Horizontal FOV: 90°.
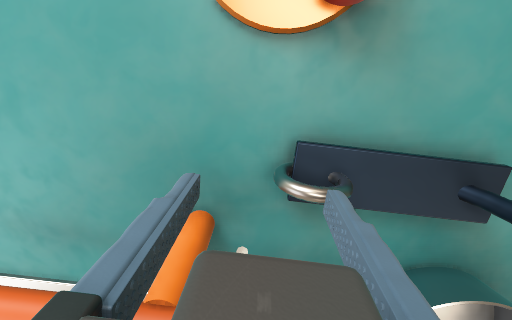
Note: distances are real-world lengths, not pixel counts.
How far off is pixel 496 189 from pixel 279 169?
0.611 feet

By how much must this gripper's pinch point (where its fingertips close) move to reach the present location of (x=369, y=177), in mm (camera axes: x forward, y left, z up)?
(52, -92, 7)

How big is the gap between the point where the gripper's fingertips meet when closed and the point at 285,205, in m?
0.087

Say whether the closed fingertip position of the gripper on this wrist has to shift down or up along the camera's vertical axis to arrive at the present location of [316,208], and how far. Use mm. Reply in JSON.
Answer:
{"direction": "down", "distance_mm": 25}

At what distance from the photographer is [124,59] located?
0.210 metres

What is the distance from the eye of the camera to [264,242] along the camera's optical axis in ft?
0.860

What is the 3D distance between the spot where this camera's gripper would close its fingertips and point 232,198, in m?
0.086

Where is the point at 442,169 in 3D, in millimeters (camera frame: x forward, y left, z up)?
(215, -155, -8)

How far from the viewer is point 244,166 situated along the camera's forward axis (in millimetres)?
237

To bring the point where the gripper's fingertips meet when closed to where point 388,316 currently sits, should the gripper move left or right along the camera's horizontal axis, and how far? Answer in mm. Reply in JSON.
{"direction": "right", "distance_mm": 38}

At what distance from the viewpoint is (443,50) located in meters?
0.201

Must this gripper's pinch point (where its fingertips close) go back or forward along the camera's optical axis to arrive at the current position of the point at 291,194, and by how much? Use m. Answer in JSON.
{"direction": "forward", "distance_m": 0.019}

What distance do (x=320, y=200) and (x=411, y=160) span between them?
0.310ft

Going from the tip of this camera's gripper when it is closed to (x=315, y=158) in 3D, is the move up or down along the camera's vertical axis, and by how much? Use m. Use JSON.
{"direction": "up", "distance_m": 0.023}

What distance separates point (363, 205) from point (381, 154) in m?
0.048

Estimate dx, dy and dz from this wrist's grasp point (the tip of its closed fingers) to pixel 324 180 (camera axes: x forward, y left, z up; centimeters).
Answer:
(5.4, -5.5, 0.4)

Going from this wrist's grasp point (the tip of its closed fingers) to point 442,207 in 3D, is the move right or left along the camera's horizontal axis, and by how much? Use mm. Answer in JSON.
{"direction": "right", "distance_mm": 159}

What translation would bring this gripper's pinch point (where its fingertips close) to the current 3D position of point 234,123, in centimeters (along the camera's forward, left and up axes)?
(5.7, 2.3, 5.3)

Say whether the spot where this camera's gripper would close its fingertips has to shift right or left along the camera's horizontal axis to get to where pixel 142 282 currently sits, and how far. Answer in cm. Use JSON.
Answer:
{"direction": "left", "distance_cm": 4.4}

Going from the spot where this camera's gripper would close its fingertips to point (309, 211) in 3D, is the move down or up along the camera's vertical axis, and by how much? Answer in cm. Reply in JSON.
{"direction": "down", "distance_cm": 2.8}
